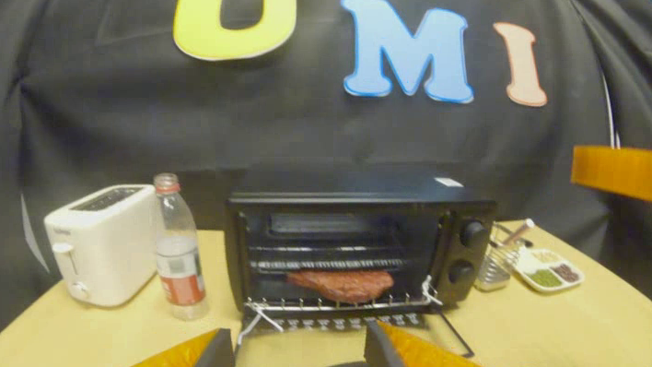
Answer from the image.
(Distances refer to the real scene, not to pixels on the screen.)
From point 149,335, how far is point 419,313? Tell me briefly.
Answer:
The distance of point 149,335 from point 419,313 is about 38.9 cm.
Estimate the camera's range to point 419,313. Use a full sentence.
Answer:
The estimated depth of point 419,313 from the camera is 37.4 cm.
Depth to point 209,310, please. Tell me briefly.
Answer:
Point 209,310 lies at roughly 38.8 cm from the camera.
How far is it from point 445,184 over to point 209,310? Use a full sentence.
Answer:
A straight line from point 445,184 to point 209,310 would be 42.4 cm long.
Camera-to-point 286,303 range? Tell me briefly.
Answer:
Point 286,303 is at a depth of 36.2 cm.
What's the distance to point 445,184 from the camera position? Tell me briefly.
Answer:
The camera is separated from point 445,184 by 42.9 cm.
